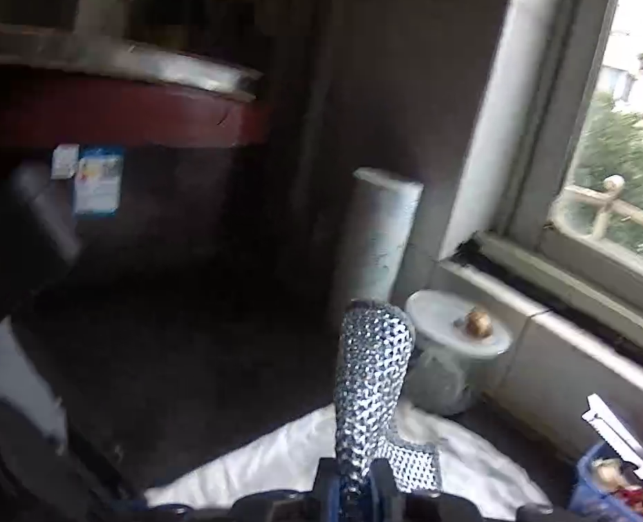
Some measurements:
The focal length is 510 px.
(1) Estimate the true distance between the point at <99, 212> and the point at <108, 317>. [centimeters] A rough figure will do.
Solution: roughly 11 centimeters
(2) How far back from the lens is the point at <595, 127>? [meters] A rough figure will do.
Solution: Approximately 0.51 meters.
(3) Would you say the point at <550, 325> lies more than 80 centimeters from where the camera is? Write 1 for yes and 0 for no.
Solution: 0
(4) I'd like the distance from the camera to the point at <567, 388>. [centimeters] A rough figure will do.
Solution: Roughly 43 centimeters.
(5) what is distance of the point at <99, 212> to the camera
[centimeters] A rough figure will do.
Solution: It's about 46 centimeters away.
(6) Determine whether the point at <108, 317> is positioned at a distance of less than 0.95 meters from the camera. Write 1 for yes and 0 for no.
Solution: 1
